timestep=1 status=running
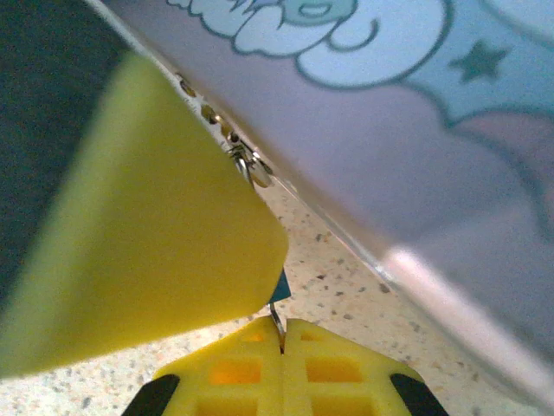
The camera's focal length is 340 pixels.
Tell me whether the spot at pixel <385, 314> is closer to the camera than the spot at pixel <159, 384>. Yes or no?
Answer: No
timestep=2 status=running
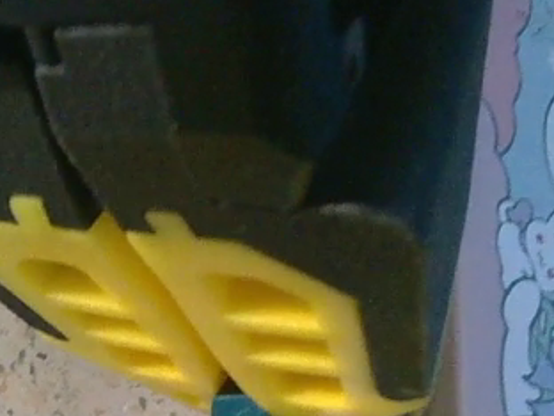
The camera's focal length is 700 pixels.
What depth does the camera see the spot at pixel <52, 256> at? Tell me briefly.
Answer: Somewhere near 67mm.
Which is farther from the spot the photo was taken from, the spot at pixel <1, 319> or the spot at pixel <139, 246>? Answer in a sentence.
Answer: That would be the spot at pixel <1, 319>.
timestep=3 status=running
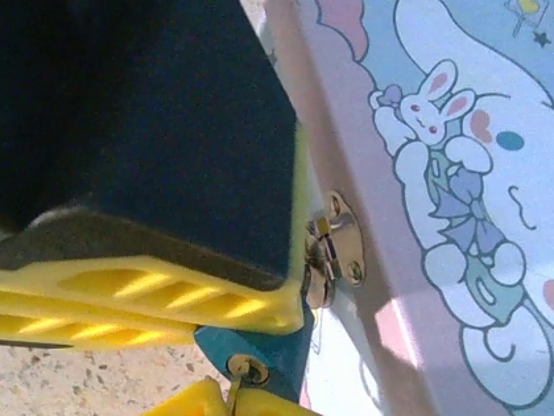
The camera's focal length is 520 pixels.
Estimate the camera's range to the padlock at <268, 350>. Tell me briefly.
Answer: Estimated at 95mm.
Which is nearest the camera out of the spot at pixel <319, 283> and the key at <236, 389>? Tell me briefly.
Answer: Looks like the key at <236, 389>.
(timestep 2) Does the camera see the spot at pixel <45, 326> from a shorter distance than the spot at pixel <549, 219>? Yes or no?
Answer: Yes
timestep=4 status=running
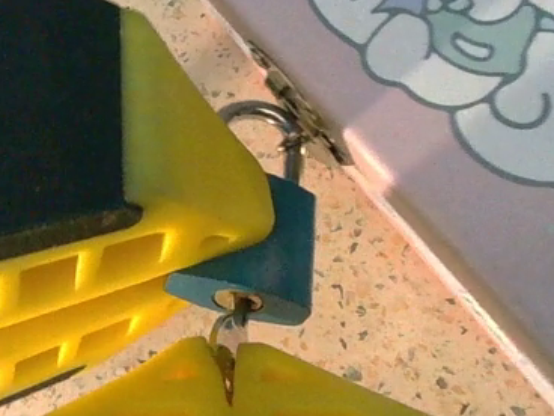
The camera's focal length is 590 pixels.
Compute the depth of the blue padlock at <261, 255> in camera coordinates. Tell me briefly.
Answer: Somewhere near 100mm.
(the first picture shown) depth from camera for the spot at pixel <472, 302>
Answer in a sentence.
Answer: The camera is 42mm from the spot at pixel <472, 302>.
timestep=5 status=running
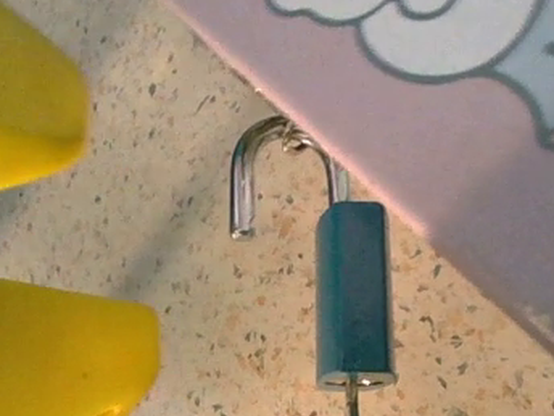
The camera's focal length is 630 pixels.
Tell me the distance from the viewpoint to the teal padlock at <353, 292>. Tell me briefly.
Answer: About 88mm from the camera.
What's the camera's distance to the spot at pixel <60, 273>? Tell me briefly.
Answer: About 216mm.
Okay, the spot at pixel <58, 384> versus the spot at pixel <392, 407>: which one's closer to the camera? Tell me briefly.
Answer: Should be the spot at pixel <58, 384>.
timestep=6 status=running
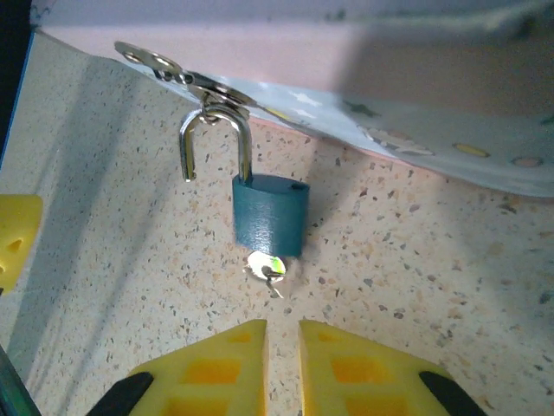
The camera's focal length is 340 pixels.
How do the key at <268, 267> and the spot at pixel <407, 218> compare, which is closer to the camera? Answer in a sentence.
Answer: The closer one is the spot at pixel <407, 218>.
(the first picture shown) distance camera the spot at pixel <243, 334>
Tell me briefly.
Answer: 80mm.
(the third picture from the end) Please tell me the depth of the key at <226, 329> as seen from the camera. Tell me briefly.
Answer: About 97mm.
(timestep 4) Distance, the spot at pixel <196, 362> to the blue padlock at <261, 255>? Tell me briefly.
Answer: Roughly 22mm in a straight line.
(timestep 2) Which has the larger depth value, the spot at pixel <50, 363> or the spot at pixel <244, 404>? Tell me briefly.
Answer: The spot at pixel <50, 363>, I'd say.
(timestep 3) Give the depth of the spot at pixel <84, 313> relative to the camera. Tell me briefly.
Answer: Approximately 72mm.
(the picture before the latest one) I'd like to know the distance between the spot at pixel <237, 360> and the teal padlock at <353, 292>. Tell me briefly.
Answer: roughly 82mm
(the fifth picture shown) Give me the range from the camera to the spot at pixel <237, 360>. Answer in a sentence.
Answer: It's 163mm away.
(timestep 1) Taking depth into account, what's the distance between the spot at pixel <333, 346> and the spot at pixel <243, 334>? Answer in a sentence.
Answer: I'd say 22mm.
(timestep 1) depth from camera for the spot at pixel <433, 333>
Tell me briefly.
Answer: Close to 105mm.
